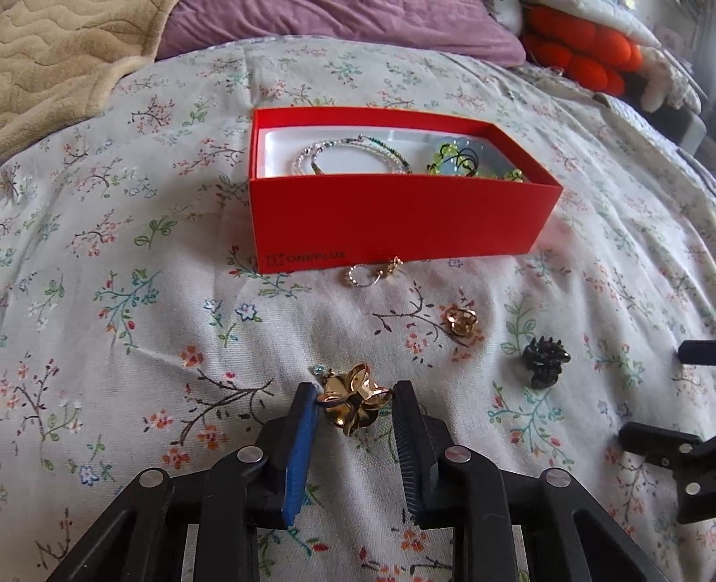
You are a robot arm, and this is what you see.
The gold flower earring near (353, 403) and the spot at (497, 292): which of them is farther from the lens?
The spot at (497, 292)
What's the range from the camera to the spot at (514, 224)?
Approx. 0.176 m
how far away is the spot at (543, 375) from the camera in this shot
Approx. 0.138 m
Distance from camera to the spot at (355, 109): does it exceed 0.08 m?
Yes
